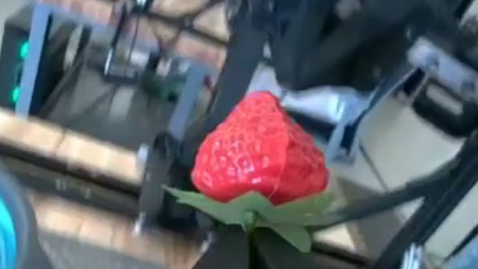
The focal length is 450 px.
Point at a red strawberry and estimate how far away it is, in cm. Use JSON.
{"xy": [261, 154], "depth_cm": 10.7}
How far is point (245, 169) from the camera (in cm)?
10.6
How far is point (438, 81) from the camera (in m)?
0.224
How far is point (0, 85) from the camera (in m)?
2.111
